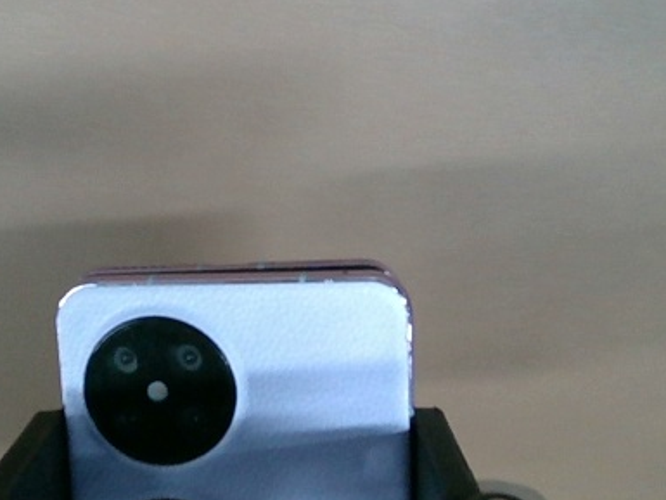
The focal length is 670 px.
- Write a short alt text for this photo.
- A pale phone with a round black camera module is held between two dark gripper jaws against a plain beige background.
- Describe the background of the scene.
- The background is a plain beige or tan surface with soft shadows on it.
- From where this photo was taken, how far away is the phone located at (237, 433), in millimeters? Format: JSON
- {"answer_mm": 138}
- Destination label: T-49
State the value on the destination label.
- The destination label is T-49.
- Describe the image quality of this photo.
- The photo is somewhat soft and grainy, with muted lighting and faint shadows across the background.
